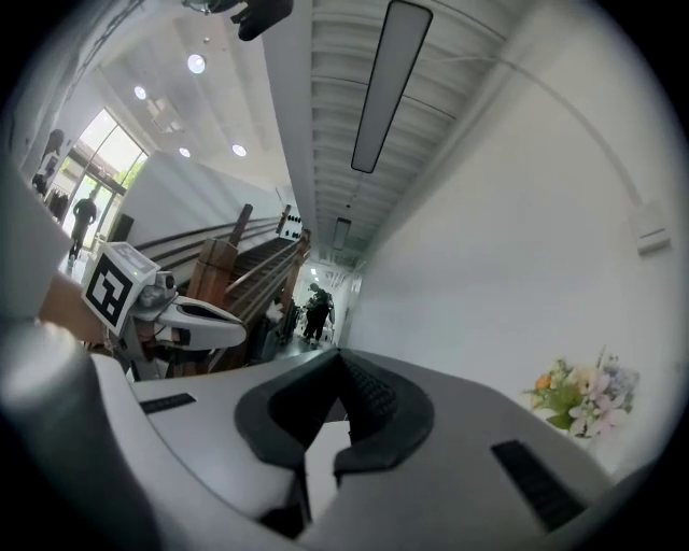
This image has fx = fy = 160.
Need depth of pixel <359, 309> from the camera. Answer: approximately 2.7 m
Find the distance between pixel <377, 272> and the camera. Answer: approximately 2.2 m
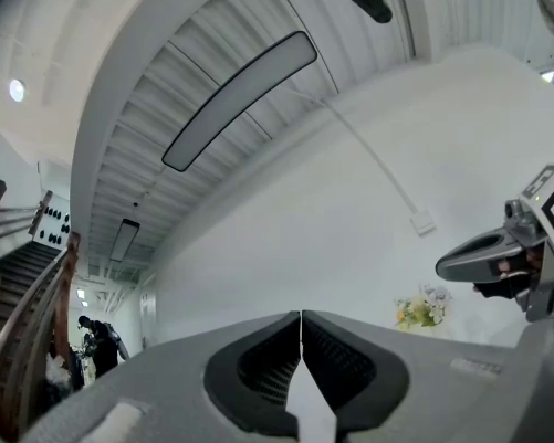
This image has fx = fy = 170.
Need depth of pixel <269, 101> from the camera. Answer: approximately 1.2 m
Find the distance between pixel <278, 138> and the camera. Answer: approximately 1.5 m
